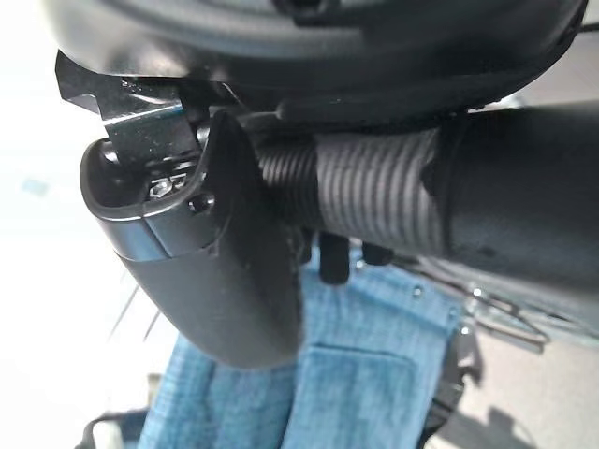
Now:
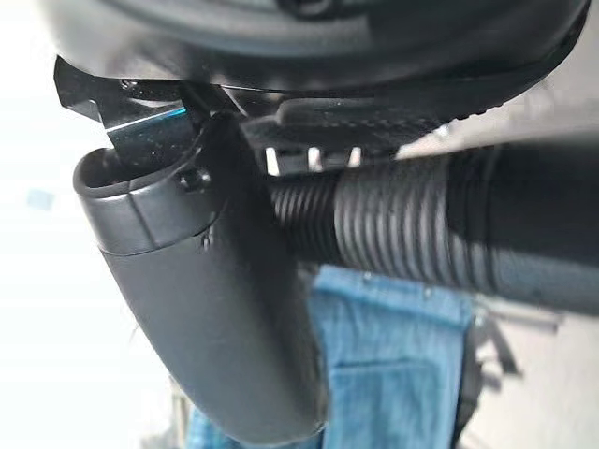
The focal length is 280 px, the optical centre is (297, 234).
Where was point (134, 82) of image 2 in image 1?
moved
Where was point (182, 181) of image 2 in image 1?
moved
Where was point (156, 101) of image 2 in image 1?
moved
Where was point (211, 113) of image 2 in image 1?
on the gripper
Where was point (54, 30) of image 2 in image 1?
on the gripper
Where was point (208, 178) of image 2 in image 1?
moved
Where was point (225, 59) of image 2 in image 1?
on the gripper
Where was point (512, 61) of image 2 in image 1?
on the gripper
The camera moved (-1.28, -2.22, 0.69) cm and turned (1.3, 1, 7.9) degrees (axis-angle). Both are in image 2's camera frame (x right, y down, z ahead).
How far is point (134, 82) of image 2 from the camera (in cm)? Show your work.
Match in image 1: it moved, so can't triangulate
Depth ≈ 5.3 cm
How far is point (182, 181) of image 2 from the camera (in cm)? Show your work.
Match in image 1: it moved, so can't triangulate
Depth ≈ 5.2 cm
